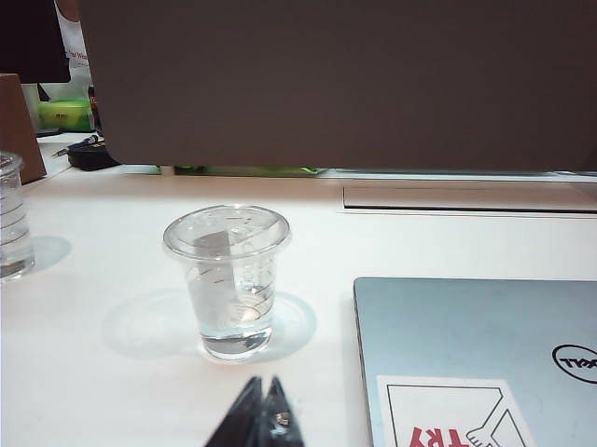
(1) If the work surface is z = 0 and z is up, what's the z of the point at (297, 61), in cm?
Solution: 19.2 centimeters
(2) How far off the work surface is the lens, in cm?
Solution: 24.6 centimeters
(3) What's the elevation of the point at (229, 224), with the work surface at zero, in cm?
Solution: 10.4 centimeters
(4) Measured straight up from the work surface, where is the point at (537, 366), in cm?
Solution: 2.1 centimeters
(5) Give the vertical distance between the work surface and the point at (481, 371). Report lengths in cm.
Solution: 2.1 centimeters
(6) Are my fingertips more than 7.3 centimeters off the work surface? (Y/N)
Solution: Y
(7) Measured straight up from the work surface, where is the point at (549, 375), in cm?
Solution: 2.1 centimeters
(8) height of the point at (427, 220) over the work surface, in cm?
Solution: 0.0 centimeters
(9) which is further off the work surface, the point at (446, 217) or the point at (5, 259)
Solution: The point at (5, 259)
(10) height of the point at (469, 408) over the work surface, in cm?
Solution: 2.1 centimeters
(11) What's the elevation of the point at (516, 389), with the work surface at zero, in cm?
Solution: 2.1 centimeters
